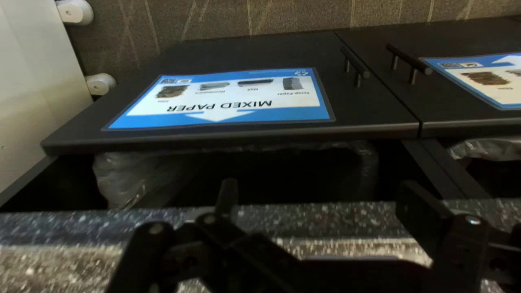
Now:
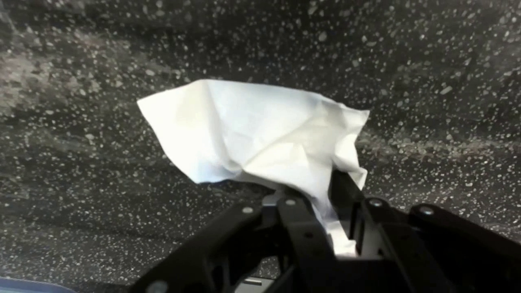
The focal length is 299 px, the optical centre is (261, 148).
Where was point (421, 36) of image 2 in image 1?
out of view
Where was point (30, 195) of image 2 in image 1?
out of view
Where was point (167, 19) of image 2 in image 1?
out of view
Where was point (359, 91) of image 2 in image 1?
out of view
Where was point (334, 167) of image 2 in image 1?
out of view
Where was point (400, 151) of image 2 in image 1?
out of view
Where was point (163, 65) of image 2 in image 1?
out of view
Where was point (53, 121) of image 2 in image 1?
out of view
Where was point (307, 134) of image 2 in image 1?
out of view
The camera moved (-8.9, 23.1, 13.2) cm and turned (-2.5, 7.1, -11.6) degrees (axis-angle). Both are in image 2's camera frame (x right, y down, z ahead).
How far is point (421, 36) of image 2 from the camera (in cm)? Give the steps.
In image 1: out of view, so can't triangulate
Depth by eye ~ 13.5 cm
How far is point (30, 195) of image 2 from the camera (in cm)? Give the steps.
In image 1: out of view, so can't triangulate
Depth by eye ~ 19.7 cm
